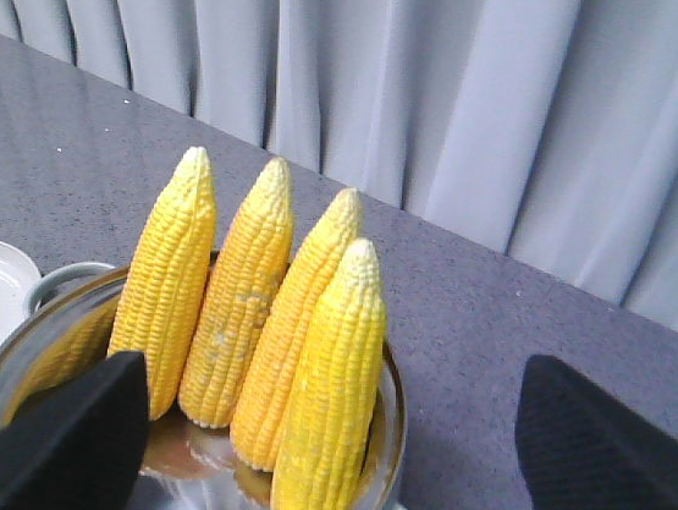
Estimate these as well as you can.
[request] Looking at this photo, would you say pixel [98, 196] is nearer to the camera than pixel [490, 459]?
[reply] no
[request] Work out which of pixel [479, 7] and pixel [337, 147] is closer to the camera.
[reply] pixel [479, 7]
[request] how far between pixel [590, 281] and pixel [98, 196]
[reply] about 547 millimetres
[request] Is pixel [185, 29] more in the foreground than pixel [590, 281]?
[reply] no
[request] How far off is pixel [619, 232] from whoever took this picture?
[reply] about 576 millimetres
